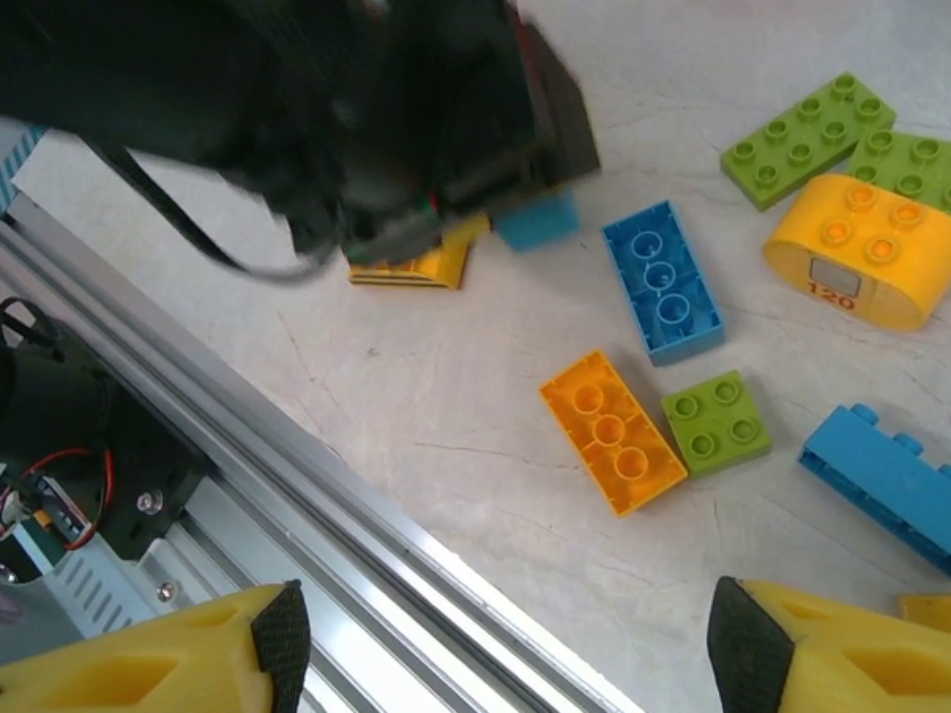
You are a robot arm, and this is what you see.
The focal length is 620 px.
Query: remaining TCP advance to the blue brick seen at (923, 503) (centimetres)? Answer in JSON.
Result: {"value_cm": 8.9}
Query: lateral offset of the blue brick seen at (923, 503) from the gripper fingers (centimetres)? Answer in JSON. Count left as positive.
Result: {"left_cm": -13.2}
